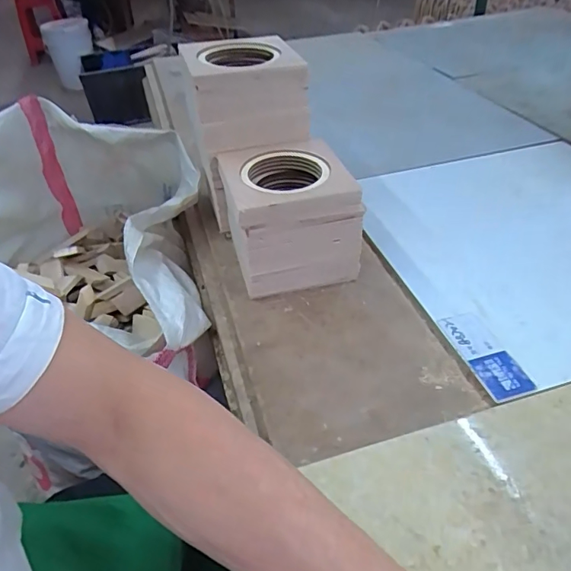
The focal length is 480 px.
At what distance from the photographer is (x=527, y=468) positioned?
35.3cm

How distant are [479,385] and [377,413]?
9.4 centimetres

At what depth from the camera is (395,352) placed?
1.490 feet

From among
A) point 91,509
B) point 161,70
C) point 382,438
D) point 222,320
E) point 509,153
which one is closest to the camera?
point 382,438

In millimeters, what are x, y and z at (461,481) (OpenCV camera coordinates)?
(128, 143, 347)

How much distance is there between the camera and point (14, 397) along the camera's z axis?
0.791 feet

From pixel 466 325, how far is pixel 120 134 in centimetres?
49.9

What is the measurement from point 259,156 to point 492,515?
15.61 inches

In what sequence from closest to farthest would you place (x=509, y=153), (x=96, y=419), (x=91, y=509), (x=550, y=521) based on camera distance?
(x=96, y=419) → (x=550, y=521) → (x=91, y=509) → (x=509, y=153)

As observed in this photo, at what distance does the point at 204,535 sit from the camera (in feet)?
0.83

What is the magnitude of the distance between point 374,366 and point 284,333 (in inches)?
3.90

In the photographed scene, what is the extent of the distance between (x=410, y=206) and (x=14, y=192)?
21.54 inches

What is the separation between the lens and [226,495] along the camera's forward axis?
9.81 inches

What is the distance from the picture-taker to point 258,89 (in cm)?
48.5

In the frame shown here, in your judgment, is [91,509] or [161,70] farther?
[161,70]

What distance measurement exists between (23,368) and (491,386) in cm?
36.0

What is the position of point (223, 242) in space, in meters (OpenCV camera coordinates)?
(-0.079, -0.055, 0.607)

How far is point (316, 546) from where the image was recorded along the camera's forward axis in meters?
0.24

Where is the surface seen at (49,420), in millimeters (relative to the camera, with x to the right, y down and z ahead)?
(-129, 74, 260)

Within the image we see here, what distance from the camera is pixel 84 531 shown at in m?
0.41

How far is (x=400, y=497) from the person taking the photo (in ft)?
1.12

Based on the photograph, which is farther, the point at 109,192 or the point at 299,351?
the point at 109,192

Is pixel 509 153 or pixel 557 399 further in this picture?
pixel 509 153
